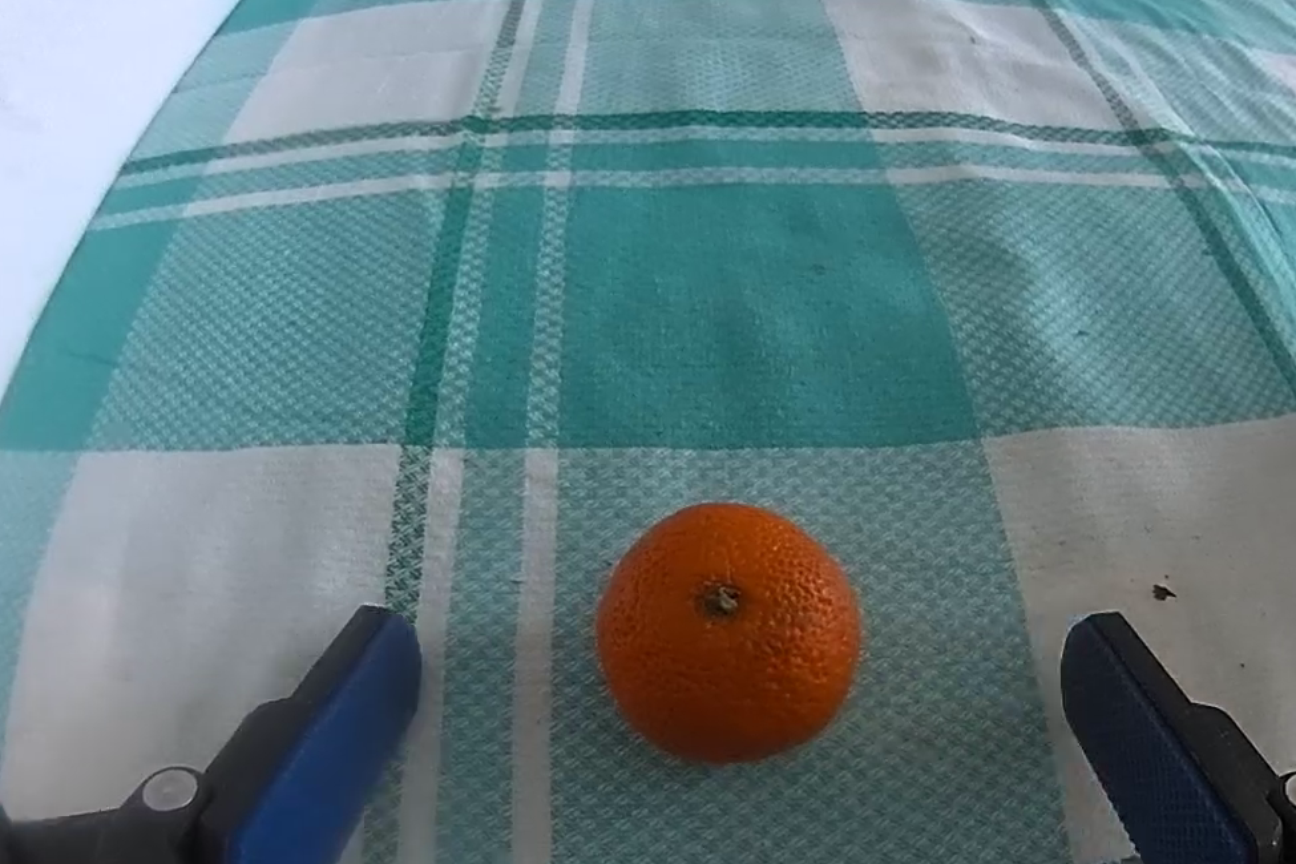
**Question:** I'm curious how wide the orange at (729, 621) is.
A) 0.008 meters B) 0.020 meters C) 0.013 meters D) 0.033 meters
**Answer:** D)

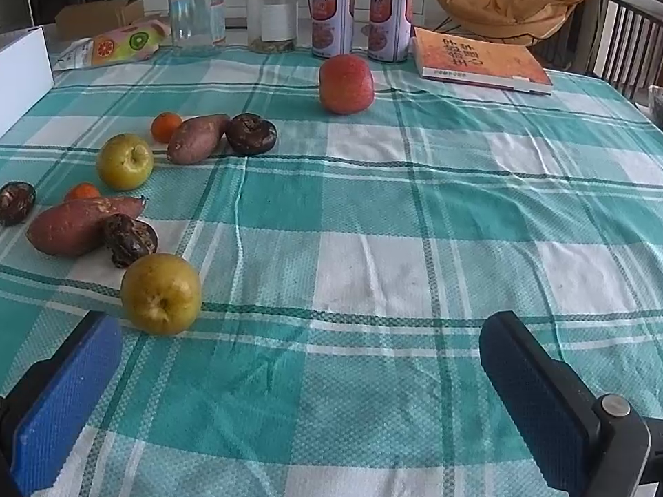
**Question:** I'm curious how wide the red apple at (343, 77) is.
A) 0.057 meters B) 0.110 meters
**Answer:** A)

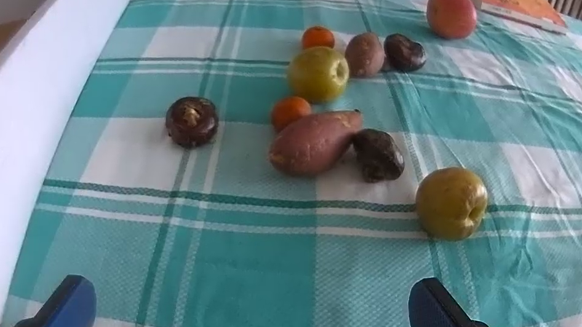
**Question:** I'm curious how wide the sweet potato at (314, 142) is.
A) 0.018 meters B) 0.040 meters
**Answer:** B)

